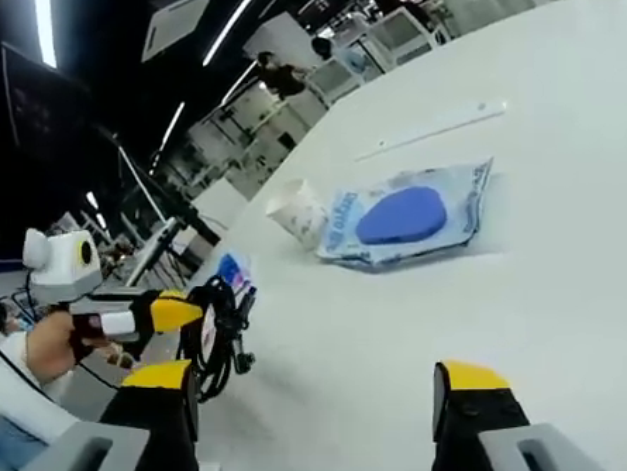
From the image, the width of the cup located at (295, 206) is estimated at 5.9 cm.
